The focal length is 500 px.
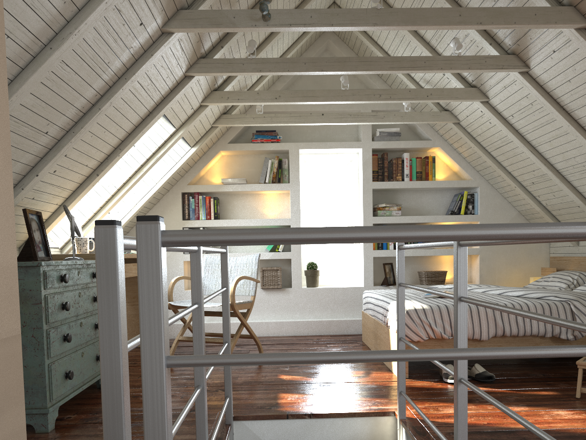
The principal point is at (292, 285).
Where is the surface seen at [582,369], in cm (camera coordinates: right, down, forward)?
(150, 44, 262)

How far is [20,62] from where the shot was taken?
73.2 inches

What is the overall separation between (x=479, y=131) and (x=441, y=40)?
930 millimetres

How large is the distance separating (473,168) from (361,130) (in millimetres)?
1134

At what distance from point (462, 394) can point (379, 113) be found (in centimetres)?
326

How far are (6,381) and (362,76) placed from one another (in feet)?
14.3

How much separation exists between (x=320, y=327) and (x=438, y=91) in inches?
90.4

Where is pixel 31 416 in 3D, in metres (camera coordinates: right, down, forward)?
(-1.17, 0.58, 2.25)

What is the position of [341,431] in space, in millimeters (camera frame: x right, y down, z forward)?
(239, 714, 2459)

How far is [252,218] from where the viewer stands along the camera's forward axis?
198 inches

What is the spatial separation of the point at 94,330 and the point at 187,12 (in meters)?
1.72

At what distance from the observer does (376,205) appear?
16.1 feet

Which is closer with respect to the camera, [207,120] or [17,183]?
[17,183]

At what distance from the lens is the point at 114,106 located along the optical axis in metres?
2.67

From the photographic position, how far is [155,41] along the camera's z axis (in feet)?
8.16

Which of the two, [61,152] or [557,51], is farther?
[557,51]

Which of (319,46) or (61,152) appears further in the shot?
(319,46)

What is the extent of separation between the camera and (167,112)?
10.8 feet

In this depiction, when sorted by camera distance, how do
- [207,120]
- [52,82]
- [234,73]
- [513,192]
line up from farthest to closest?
[513,192] > [207,120] > [234,73] > [52,82]

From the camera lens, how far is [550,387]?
2.82 metres

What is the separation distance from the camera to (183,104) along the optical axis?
3.40 m

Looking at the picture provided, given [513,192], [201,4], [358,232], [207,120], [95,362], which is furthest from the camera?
[513,192]

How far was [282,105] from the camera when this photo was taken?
187 inches
